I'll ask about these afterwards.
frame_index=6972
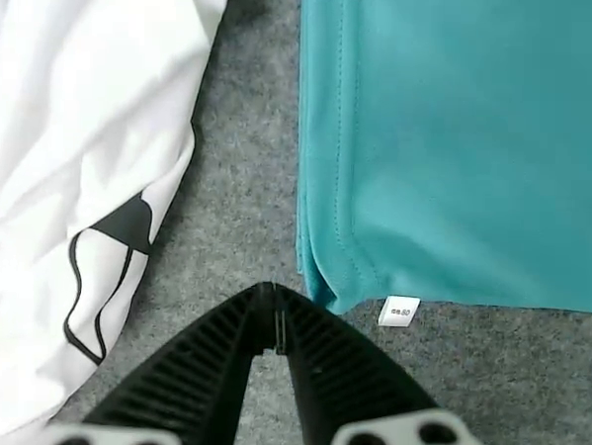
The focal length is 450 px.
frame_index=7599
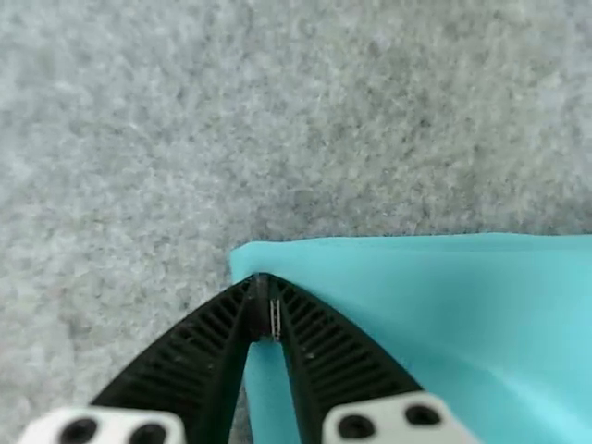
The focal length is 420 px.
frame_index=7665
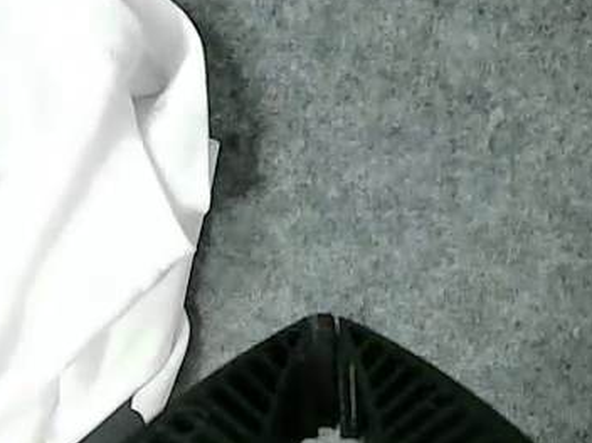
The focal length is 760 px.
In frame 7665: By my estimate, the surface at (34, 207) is 20.4 cm from the camera.
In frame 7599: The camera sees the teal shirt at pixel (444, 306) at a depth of 14.0 cm.
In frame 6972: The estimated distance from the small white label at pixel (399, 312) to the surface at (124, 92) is 13.9 cm.
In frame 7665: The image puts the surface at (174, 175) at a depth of 20.8 cm.
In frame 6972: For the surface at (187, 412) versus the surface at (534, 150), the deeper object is the surface at (534, 150).
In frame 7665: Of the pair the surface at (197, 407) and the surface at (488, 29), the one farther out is the surface at (488, 29).
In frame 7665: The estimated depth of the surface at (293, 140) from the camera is 23.1 cm.
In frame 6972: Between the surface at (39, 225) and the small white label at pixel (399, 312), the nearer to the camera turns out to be the surface at (39, 225).
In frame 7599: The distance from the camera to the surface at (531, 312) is 14.1 cm.
